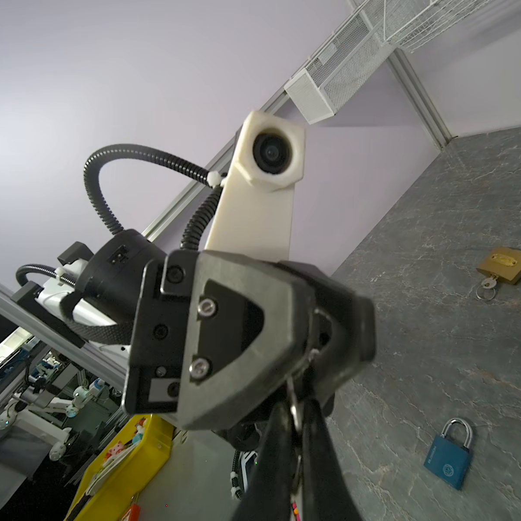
Quick one: in the image, is the yellow bin at 140,465 right of the blue padlock or left of it? left
Which is it for the yellow bin at 140,465 to reach the blue padlock: farther from the camera, or closer to it? closer
